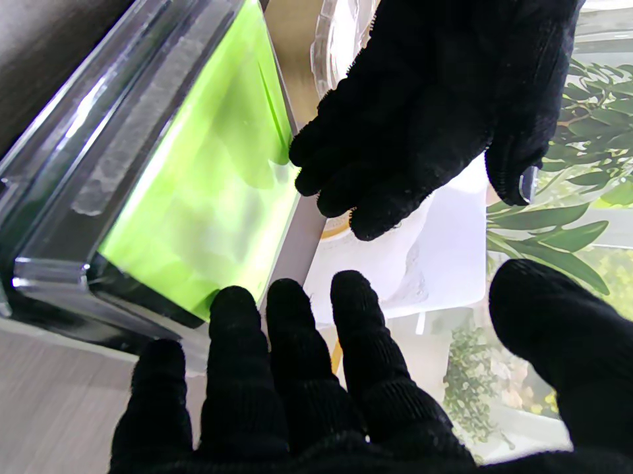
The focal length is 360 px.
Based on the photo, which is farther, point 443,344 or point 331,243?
point 331,243

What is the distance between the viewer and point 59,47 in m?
0.135

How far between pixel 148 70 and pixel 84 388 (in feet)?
0.483

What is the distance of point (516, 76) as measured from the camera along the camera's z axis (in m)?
0.144

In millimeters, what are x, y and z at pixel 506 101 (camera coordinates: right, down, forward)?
(76, -55, 146)

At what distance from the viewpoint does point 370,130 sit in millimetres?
202

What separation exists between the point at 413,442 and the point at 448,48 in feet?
0.543

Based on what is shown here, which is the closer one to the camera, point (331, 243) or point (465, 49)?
point (465, 49)

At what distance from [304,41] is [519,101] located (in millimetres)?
154

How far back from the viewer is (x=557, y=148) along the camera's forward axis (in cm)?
46.6

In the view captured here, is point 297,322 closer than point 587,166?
Yes

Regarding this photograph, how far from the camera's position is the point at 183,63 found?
0.422 feet

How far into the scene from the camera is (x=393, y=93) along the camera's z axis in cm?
19.2

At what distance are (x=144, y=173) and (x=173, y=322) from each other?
0.051 metres

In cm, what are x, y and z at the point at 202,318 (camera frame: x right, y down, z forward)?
(-4.4, 3.1, 13.8)

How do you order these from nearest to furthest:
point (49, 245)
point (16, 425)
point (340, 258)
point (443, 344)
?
1. point (49, 245)
2. point (16, 425)
3. point (443, 344)
4. point (340, 258)

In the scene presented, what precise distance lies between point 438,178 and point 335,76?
4.68 inches

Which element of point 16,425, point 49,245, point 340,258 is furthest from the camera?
point 340,258

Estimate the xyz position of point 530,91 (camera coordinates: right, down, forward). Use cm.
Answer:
(8.2, -5.6, 13.9)

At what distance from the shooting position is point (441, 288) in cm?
37.9

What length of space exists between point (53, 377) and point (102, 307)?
7.3 cm

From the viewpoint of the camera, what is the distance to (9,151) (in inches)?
4.78

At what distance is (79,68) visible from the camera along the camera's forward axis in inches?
5.56
